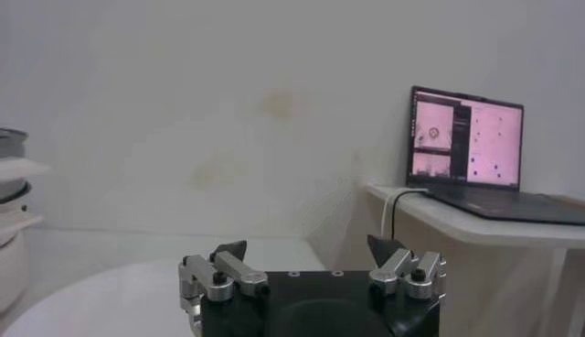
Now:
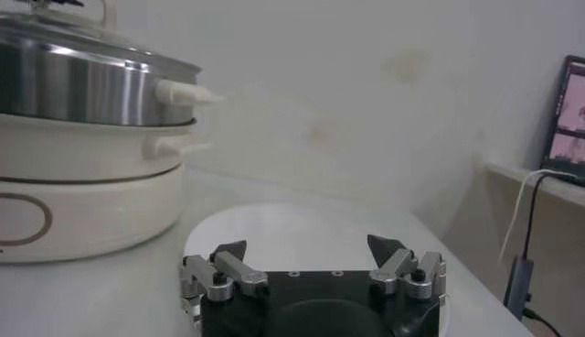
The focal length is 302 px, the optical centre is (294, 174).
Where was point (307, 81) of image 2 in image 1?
[180, 125]
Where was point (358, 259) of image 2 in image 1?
hidden
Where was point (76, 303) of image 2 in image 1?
out of view
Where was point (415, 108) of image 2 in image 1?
[291, 141]
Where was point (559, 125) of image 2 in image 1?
[416, 144]
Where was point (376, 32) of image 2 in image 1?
[243, 74]
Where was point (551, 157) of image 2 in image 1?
[414, 172]
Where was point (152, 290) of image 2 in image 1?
out of view
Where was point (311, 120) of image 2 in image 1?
[190, 163]
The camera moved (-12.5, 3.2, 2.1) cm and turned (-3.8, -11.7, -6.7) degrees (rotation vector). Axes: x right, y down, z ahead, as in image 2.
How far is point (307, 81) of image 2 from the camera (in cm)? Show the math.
Same point in image 1: (180, 125)
Lens distortion: small
Corrected for the turn = (180, 125) rotated by (3.8, 11.7, 6.7) degrees = (252, 98)
Disparity in x = 252 - 307 = -55 px
Pixels from centre = 252 - 294 = -42 px
Depth = (focal length · move right - pixels from centre · move ahead) / disparity = (302 · (-12.5) - (-42) · 2.1) / (-55) = (-3775 - (-88.2)) / (-55) = -3686.8 / (-55) = 67.0 cm
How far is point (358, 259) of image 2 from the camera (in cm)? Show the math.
Same point in image 1: hidden, so can't triangulate
Estimated depth ≈ 43.0 cm
